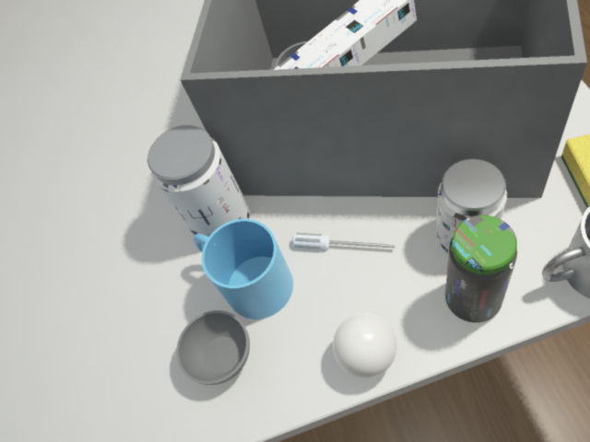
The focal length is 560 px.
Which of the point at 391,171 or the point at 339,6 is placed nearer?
the point at 391,171

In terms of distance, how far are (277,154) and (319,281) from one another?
160 millimetres

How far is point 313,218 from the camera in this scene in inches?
28.36

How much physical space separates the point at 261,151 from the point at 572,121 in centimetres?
39.9

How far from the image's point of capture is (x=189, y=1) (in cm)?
99.5

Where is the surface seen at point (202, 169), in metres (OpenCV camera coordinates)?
(-0.099, -0.055, 0.605)

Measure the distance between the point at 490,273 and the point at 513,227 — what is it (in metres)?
0.178

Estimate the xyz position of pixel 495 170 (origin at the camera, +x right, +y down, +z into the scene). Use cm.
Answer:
(20.4, -5.1, 57.3)

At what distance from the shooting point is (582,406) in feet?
3.785

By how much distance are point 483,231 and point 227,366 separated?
31.9 cm

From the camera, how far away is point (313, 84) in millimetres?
555

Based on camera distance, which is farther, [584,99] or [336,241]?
[584,99]

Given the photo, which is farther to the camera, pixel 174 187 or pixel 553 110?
pixel 174 187

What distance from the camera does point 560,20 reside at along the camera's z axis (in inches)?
21.82

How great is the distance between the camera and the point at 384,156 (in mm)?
642

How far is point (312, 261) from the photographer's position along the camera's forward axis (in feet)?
2.262

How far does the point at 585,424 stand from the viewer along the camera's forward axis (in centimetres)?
113.6
